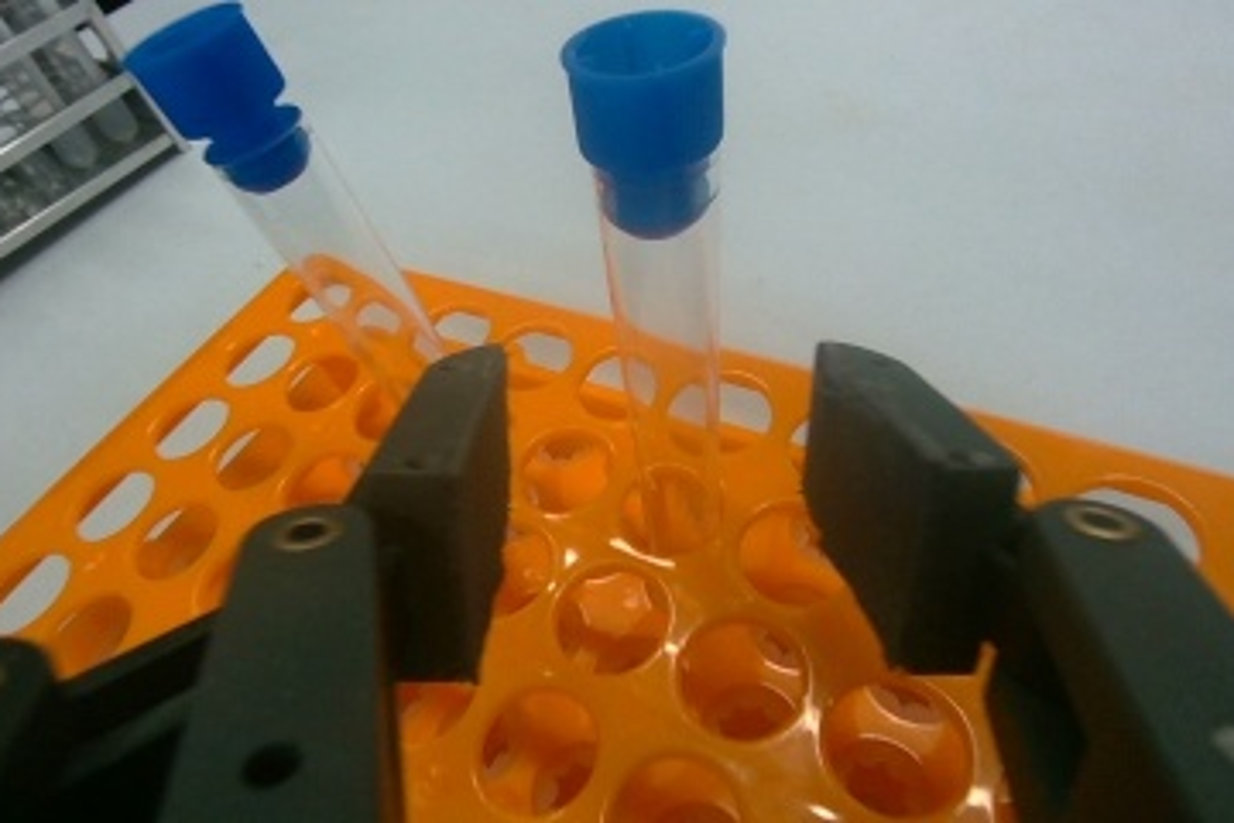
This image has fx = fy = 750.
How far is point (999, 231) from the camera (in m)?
0.227
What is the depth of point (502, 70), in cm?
36.4
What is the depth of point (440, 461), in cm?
7.5
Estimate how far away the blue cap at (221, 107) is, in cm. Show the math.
Actual span ≈ 1.5 cm
Opposite edges: (184, 133), (281, 68)
Apparent span = √((281 - 184)² + (133 - 68)²) = 117 px
Depth = focal length · actual span / apparent span = 750 · 1.5 / 117 = 9.6 cm
